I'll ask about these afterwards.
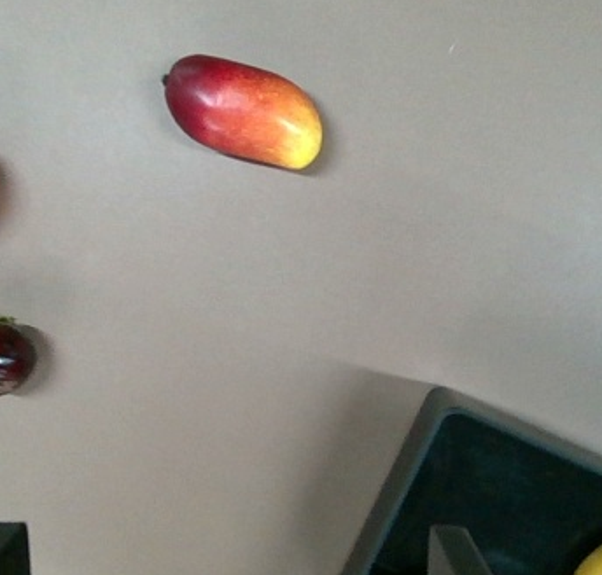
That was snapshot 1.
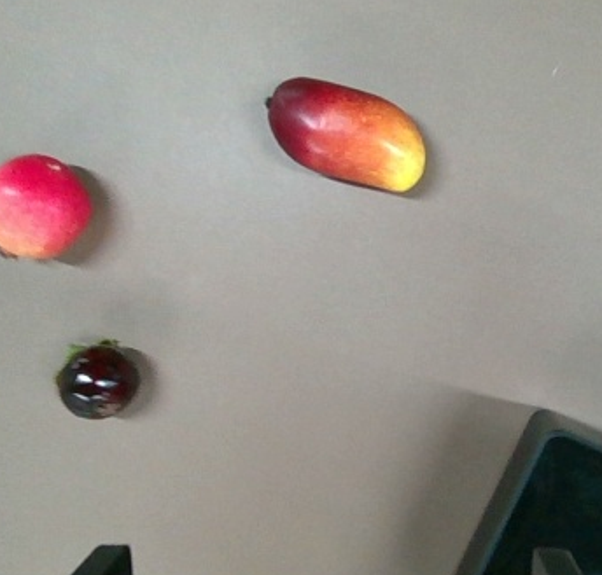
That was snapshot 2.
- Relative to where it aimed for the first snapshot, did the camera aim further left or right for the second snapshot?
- left
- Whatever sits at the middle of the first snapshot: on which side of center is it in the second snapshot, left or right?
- right
